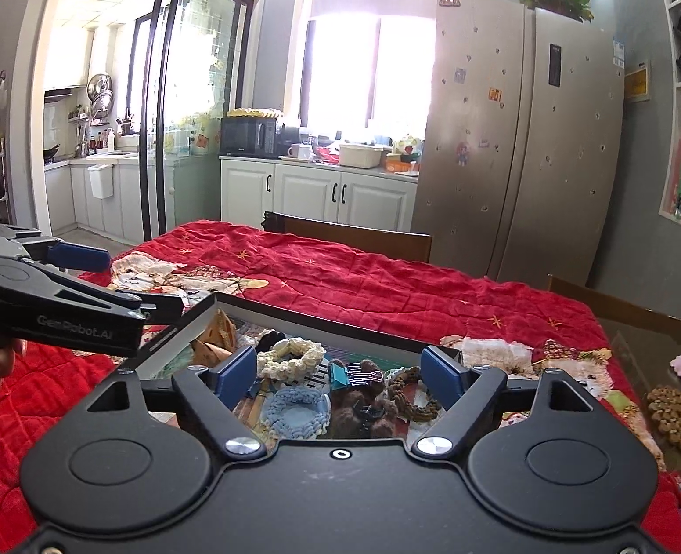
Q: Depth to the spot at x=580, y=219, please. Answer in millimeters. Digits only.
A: 1164
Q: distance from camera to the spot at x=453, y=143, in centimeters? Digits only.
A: 125.7
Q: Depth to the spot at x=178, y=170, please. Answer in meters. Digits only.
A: 1.911
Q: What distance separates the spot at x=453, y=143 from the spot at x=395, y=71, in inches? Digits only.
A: 42.3
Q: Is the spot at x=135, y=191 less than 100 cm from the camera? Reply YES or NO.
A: NO.
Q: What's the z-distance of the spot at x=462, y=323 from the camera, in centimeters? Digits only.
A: 47.3
